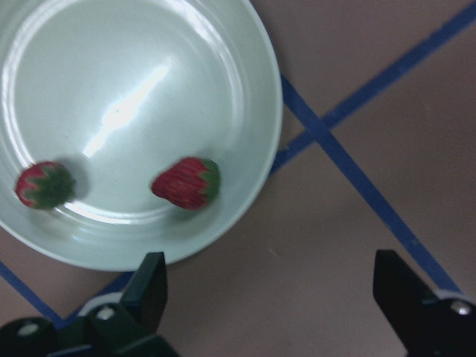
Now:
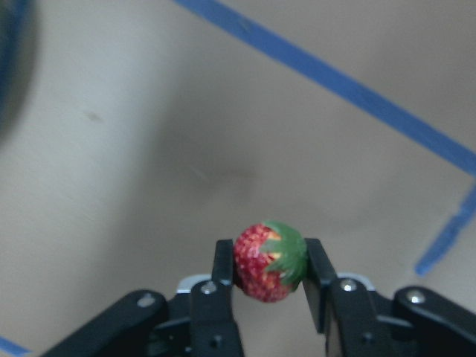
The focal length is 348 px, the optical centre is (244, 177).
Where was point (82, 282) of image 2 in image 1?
out of view
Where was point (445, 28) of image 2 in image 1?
out of view
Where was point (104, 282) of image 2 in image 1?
out of view
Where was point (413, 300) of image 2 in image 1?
on the gripper
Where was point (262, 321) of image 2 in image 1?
out of view
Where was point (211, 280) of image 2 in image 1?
on the gripper
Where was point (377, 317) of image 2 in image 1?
on the gripper
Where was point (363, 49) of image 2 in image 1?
out of view
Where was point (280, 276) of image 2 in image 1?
moved
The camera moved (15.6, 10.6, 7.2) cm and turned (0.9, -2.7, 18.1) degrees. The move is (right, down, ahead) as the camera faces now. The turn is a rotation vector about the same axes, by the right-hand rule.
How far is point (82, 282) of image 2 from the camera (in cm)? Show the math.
In image 1: out of view, so can't triangulate
Depth ≈ 19.1 cm
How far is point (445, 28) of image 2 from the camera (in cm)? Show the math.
In image 1: out of view, so can't triangulate
Depth ≈ 14.9 cm
